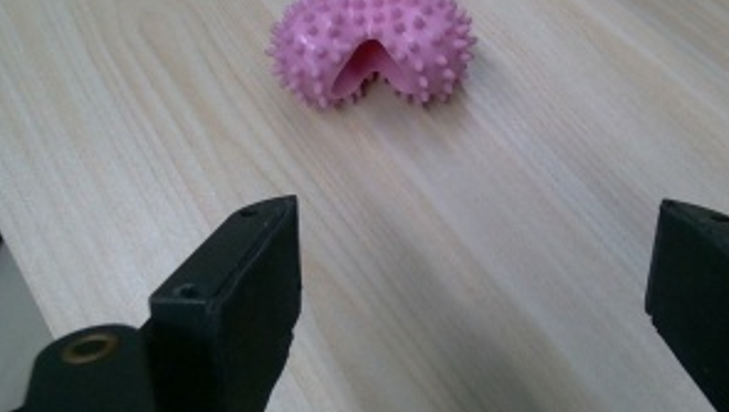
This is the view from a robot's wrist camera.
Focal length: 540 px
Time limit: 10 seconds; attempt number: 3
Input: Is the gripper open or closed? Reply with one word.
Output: Open
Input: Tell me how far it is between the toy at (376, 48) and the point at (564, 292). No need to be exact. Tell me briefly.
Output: I'd say 88 millimetres.
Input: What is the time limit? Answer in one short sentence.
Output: The time limit is 10 seconds.
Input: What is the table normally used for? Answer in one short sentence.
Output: It is used to hold things on a flat surface.
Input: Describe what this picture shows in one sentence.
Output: A pink rubber toy covered in small knobs lies on a light wood-grain surface, with the two black jaws of a gripper in the foreground.
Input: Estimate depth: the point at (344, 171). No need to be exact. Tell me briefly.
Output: Close to 164 millimetres.
